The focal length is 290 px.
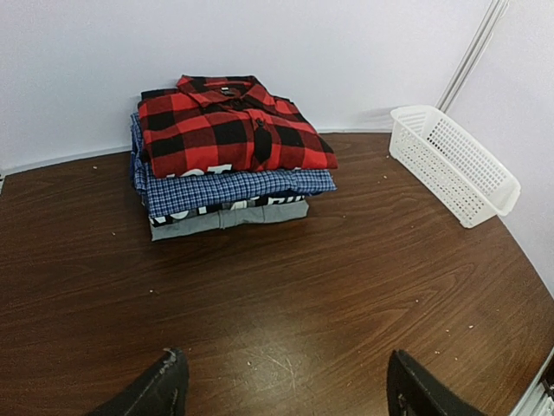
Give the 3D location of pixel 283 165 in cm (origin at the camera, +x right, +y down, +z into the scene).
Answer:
(-0.1, -6.9, 38.3)

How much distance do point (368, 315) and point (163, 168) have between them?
334 millimetres

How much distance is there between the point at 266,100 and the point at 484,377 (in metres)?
0.59

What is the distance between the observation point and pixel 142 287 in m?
0.34

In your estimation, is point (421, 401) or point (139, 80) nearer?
point (421, 401)

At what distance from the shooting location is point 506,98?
609 millimetres

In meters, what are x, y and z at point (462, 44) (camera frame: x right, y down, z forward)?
(0.506, -0.487, 0.620)

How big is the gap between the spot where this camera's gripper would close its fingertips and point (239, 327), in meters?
0.27

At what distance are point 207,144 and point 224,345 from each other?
23.9 cm

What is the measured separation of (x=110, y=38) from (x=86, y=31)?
0.04 meters

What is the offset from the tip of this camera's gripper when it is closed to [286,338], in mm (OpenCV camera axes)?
(2, 100, 254)

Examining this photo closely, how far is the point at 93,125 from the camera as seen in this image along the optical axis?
0.44 m

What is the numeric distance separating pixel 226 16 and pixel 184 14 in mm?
70

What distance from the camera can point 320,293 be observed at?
0.40 meters

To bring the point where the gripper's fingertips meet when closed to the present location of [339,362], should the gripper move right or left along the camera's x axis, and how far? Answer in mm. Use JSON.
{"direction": "right", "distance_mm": 70}

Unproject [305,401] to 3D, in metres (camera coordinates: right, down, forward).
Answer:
(0.026, 0.219, 0.299)

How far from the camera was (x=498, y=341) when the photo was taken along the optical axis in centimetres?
40.3

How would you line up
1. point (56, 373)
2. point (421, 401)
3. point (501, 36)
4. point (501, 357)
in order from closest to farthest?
point (421, 401) < point (56, 373) < point (501, 357) < point (501, 36)

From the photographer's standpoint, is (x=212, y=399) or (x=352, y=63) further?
(x=352, y=63)

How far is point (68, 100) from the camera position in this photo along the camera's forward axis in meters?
0.38

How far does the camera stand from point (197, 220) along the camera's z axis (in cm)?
40.5

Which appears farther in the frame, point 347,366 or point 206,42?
point 206,42

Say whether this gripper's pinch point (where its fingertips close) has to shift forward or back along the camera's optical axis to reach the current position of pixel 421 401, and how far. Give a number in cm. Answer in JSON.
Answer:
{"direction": "back", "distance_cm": 3.0}

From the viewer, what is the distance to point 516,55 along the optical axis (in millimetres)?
540

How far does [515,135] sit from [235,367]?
863 mm

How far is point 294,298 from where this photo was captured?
38.5 centimetres

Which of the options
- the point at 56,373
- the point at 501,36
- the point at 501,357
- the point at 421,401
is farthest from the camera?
the point at 501,36
